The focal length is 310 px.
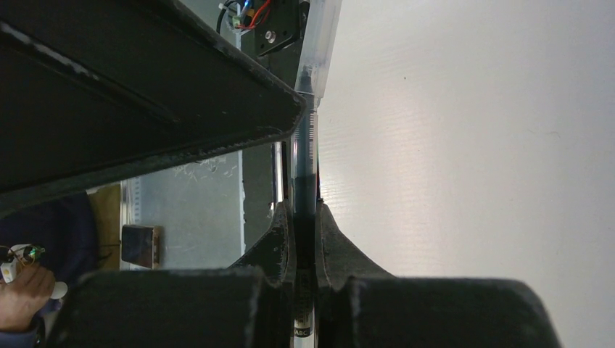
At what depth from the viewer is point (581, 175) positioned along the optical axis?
19.2 cm

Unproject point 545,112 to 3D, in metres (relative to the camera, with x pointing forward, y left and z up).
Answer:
(0.205, -0.156, 0.041)

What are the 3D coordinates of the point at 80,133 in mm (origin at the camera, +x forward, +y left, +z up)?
(62, 46, 8)

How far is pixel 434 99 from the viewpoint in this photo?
0.254 meters

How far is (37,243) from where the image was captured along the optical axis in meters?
0.819

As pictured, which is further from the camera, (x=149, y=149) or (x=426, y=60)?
(x=426, y=60)

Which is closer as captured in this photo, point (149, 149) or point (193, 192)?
point (149, 149)

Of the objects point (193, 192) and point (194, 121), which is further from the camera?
point (193, 192)

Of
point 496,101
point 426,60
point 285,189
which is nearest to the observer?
point 496,101

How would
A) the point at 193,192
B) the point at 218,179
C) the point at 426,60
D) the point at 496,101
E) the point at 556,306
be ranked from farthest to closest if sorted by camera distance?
the point at 193,192
the point at 218,179
the point at 426,60
the point at 496,101
the point at 556,306

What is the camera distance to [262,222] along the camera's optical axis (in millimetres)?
377

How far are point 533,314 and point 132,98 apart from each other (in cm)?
7.6

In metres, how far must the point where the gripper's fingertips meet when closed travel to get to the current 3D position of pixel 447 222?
0.144

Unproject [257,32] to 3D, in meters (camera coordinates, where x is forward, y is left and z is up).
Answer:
(0.398, 0.068, 0.180)

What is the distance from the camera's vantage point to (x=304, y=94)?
0.364 ft

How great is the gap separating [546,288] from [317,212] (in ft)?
0.586

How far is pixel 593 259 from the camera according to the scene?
0.609 ft

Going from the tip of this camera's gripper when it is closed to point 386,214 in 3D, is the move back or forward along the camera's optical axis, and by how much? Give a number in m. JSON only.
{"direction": "forward", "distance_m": 0.126}

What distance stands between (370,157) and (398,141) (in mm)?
30

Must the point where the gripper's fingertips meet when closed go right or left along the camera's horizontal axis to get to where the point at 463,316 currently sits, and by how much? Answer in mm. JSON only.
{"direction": "right", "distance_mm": 17}

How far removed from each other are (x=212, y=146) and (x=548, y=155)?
0.221 meters

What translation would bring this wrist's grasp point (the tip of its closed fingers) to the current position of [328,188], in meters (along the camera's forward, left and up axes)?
(0.170, -0.021, 0.002)

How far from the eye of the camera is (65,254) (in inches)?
33.50

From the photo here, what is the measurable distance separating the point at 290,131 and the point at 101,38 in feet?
0.151

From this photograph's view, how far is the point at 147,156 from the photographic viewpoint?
68 millimetres

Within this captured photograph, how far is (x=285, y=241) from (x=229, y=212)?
346 millimetres

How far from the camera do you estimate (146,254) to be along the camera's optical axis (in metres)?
0.563
